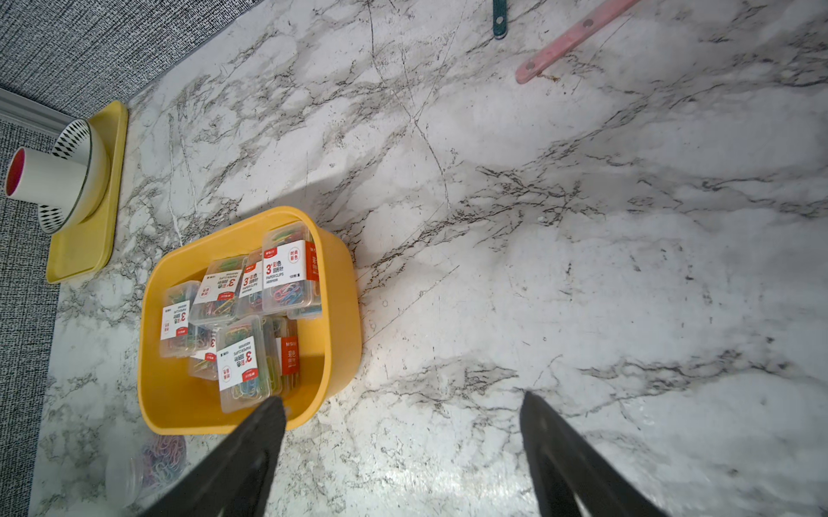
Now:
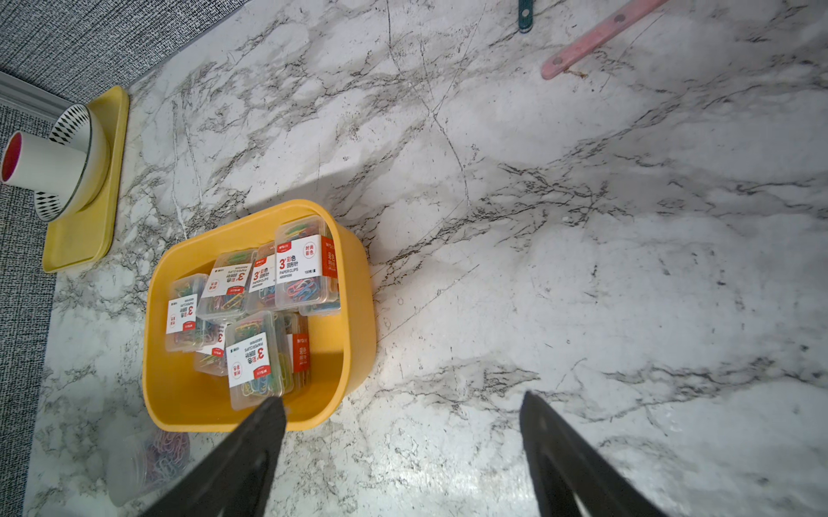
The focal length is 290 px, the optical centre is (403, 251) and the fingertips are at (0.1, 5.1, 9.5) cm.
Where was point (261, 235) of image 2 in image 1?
[251, 242]
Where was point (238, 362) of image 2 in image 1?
[228, 366]
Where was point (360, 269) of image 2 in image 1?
[344, 272]
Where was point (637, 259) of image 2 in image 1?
[609, 256]
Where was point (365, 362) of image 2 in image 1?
[350, 363]
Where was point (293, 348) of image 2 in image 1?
[282, 351]
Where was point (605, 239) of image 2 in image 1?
[579, 238]
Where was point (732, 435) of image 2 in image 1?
[702, 427]
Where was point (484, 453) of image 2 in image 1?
[466, 451]
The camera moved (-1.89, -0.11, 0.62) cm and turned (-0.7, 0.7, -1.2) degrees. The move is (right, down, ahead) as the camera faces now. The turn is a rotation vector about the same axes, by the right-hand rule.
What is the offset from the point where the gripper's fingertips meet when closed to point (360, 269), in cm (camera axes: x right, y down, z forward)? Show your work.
In image 1: (344, 272)
Lens distortion: small
With the camera's turn undone = (344, 272) rotated by (0.7, -0.7, 1.2) degrees = (340, 267)
Shift in x = 340 - 360 = -20 px
Pixels from centre = 340 - 403 = -63 px
Depth = (focal length * move right - pixels from centre * move ahead) / shift = (290 * (-1.89) - (-63) * 0.62) / (-20) = (-548.1 - (-39.06)) / (-20) = -509.04 / (-20) = 25.5 cm
Right of the camera = (x - centre x) * depth / focal length = (360 - 403) * 25.5 / 290 = -3.8 cm
Down from the camera = (y - centre y) * depth / focal length = (269 - 251) * 25.5 / 290 = 1.6 cm
Offset = (right, down, depth) - fingertips = (-3.8, 1.6, 25.5) - (0.1, 5.1, 9.5) = (-3.9, -3.5, 16.0) cm
Is that point where the fingertips would close? no
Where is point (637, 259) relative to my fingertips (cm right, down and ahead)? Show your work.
In image 1: (609, 256)
Lens distortion: small
With the camera's turn undone = (609, 256) rotated by (0.7, -0.7, 1.2) degrees = (604, 257)
Shift in x = 604 - 637 = -33 px
Pixels from centre = 604 - 403 = 201 px
Depth = (focal length * move right - pixels from centre * move ahead) / shift = (290 * (-1.89) - 201 * 0.62) / (-33) = (-548.1 - 124.62) / (-33) = -672.72 / (-33) = 20.4 cm
Right of the camera = (x - centre x) * depth / focal length = (637 - 403) * 20.4 / 290 = 16.5 cm
Down from the camera = (y - centre y) * depth / focal length = (259 - 251) * 20.4 / 290 = 0.6 cm
Offset = (right, down, depth) - fingertips = (16.5, 0.6, 20.4) - (0.1, 5.1, 9.5) = (16.4, -4.5, 10.9) cm
Is that point where the fingertips would close? no
